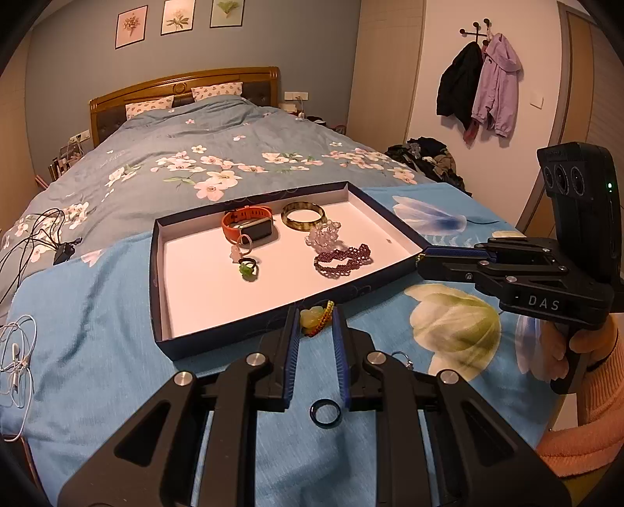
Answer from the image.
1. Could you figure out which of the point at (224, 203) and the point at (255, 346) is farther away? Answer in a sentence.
The point at (224, 203) is further away.
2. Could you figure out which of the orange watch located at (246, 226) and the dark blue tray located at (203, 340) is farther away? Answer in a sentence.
The orange watch is further away.
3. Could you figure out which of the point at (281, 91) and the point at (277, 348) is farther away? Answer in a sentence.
The point at (281, 91) is further away.
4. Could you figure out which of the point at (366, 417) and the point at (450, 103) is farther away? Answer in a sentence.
The point at (450, 103) is further away.
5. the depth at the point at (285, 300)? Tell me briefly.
About 22.5 centimetres.
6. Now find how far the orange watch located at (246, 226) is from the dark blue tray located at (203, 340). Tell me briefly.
About 14.5 centimetres.
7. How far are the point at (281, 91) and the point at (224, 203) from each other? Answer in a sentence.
That's roughly 224.7 centimetres.
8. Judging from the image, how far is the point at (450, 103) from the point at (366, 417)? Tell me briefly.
Just about 178.5 centimetres.
